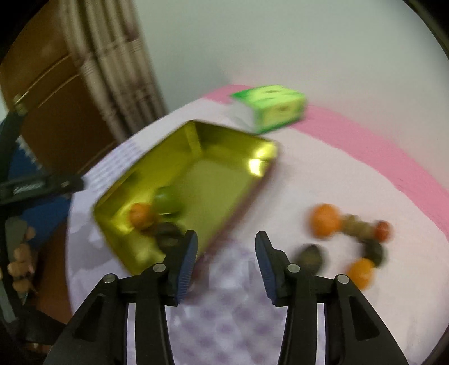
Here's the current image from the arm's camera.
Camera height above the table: 19.4 cm.
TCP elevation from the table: 7.0 cm.
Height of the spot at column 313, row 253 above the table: 2.2 cm.
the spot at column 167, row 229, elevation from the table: 3.1 cm.
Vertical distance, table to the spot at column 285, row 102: 5.6 cm.
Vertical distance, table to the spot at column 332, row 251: 0.0 cm.
